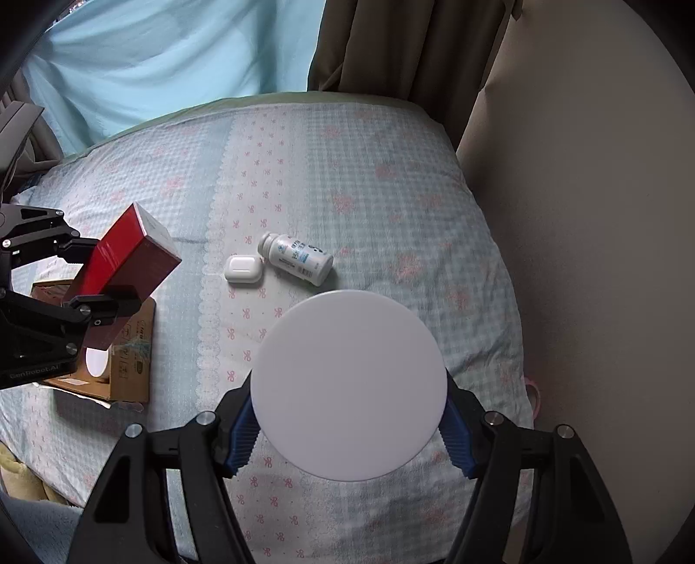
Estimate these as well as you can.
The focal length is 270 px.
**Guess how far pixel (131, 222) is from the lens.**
It's 12.2 cm away.

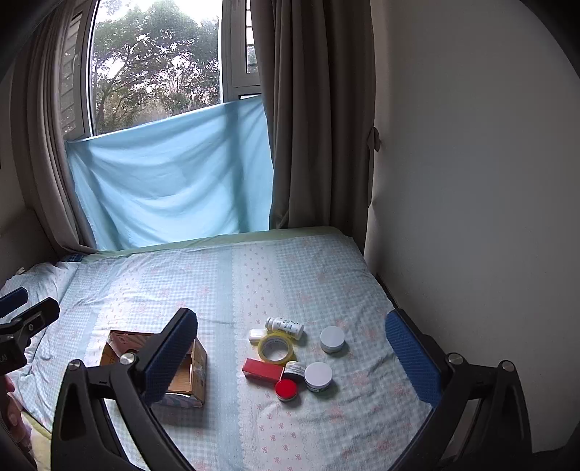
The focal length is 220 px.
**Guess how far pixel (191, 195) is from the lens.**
It's 109.7 cm away.

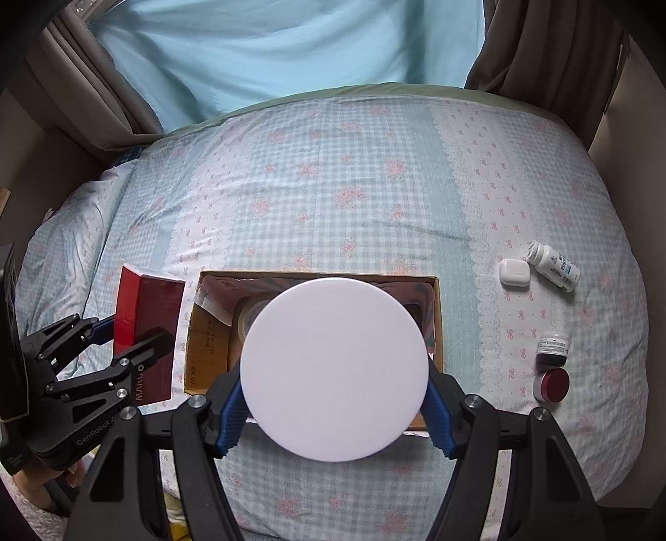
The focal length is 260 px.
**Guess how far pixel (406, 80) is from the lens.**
It's 67.4 cm away.

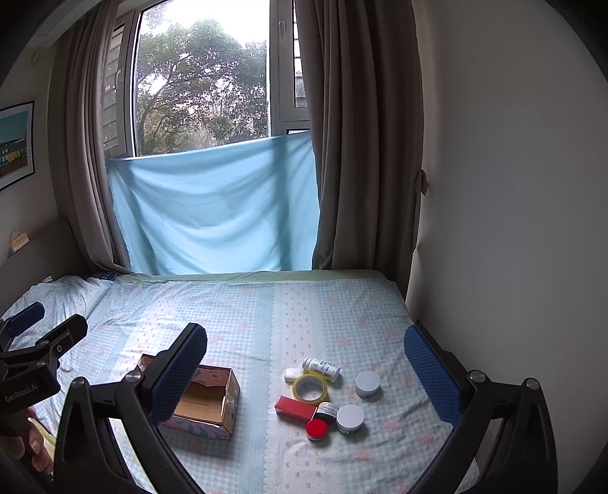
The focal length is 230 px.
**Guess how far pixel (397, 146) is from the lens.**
It's 85.4 cm away.

